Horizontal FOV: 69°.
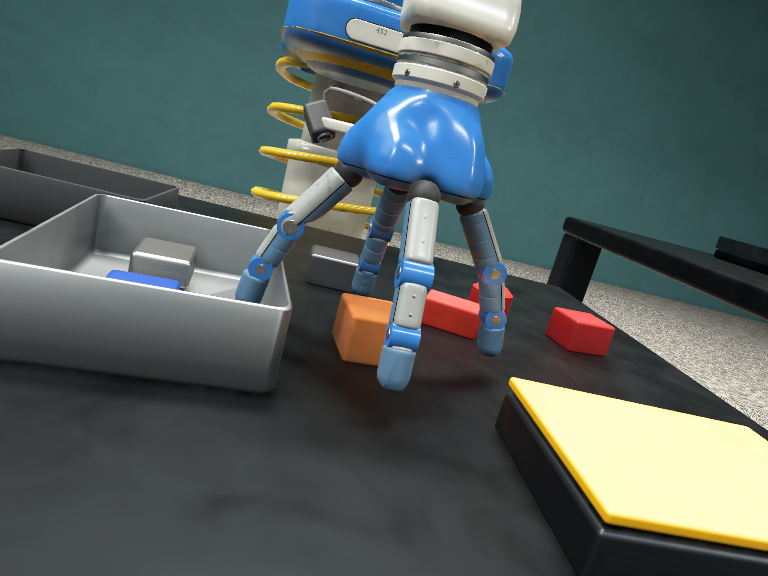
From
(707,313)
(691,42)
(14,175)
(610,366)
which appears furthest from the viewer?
(707,313)

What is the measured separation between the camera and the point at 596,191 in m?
6.931

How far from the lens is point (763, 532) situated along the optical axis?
0.726ft

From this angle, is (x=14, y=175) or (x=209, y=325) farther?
(x=14, y=175)

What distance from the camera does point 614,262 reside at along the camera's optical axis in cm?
721.3

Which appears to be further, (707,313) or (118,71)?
(707,313)

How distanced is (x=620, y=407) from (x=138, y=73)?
6880mm

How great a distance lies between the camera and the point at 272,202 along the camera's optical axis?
21.422 ft

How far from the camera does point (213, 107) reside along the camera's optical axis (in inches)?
246.42

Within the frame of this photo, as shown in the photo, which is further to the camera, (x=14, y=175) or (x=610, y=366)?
(x=610, y=366)

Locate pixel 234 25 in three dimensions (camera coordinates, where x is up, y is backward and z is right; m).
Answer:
(2.870, -6.051, -1.635)

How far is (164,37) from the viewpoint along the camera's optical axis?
237.05 inches

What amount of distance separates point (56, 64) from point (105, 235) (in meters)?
6.906

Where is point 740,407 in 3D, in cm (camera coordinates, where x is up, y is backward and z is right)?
(-74.6, -345.3, 222.4)

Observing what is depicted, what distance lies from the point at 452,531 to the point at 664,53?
768.5 centimetres

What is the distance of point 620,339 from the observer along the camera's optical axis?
0.636 metres

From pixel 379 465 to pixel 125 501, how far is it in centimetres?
10.9

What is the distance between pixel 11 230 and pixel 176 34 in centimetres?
650.5

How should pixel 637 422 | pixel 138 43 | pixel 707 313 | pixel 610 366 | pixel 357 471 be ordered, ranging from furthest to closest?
pixel 707 313 → pixel 138 43 → pixel 610 366 → pixel 637 422 → pixel 357 471

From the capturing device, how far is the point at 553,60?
21.180 feet

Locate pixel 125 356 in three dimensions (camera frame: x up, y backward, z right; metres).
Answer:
(-0.033, -0.269, -0.126)

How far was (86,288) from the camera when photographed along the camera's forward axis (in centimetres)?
25.6

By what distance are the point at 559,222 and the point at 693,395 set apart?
269.51 inches
